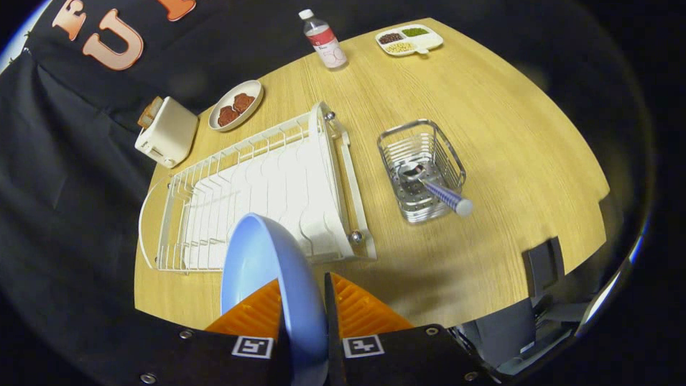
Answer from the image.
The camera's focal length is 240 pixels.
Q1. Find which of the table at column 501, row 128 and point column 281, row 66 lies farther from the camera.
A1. point column 281, row 66

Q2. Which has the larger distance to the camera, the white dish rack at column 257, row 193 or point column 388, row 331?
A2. white dish rack at column 257, row 193

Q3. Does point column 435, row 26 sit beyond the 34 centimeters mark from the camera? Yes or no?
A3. Yes

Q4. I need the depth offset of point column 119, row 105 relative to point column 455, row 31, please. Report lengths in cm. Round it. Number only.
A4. 18

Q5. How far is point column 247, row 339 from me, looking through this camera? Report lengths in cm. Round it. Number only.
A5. 7

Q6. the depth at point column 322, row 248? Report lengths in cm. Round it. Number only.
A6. 31

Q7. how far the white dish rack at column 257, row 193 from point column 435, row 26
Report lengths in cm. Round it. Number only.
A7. 65

